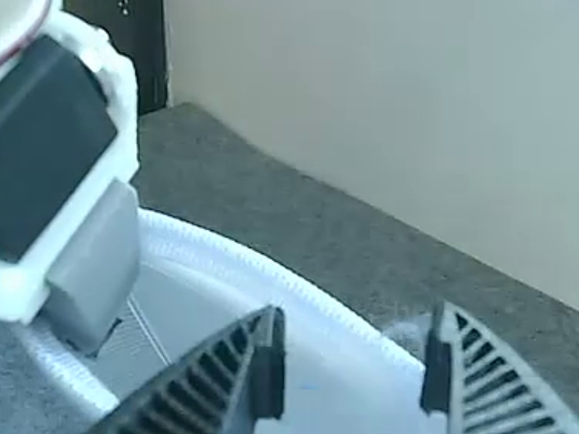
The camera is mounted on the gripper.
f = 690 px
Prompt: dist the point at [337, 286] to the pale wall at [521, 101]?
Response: 17.6 centimetres

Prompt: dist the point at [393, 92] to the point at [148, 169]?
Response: 25.0 centimetres

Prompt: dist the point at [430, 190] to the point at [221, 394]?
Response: 42.6 centimetres

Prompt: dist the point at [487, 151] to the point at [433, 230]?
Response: 9.9 centimetres

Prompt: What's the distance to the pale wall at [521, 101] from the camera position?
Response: 41.9 centimetres

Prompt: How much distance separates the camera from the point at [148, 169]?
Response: 62.9 centimetres

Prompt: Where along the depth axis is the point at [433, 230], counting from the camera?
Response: 53.4 centimetres

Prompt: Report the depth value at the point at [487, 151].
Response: 45.5 centimetres

